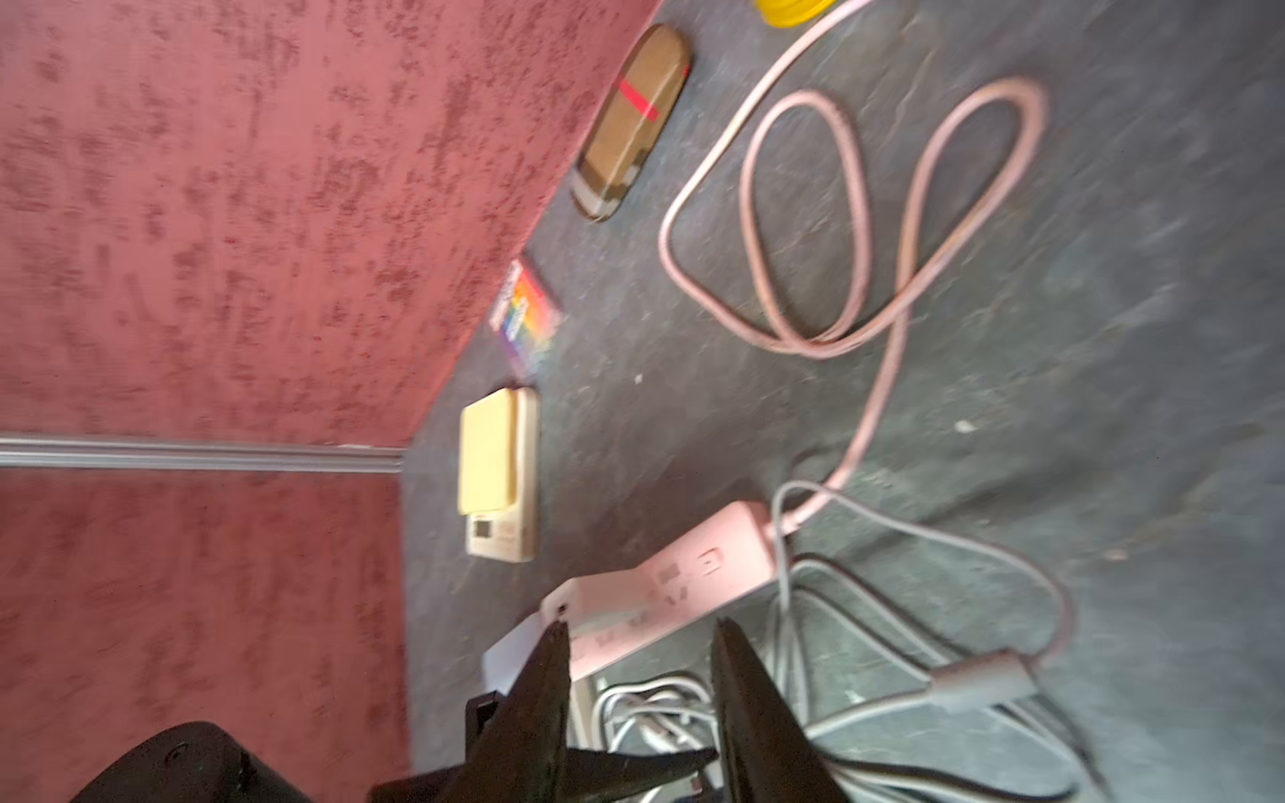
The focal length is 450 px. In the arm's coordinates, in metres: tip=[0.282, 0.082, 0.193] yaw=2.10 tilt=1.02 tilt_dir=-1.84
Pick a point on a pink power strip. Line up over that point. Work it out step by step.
Pink power strip: at (622, 609)
Where the gripper would land: (929, 564)
Error right in the image: about -0.161 m
Error up in the image: about -0.039 m
Image right, in the arm's axes = (cos(yaw), sin(yaw)) = (cos(2.10), sin(2.10)) = (-0.505, 0.863)
Image up, in the arm's axes = (-sin(yaw), cos(yaw)) = (-0.863, -0.505)
Move = error right * image right + error up * image up = -0.161 * (-0.505, 0.863) + (-0.039) * (-0.863, -0.505) = (0.115, -0.119) m
Target = tip + move = (0.282, 0.082) + (0.115, -0.119) = (0.397, -0.037) m
Distance to move = sqrt(0.115^2 + (-0.119)^2) = 0.165 m
Lined up to begin with (within 0.02 m)? 0.165 >= 0.02, so no
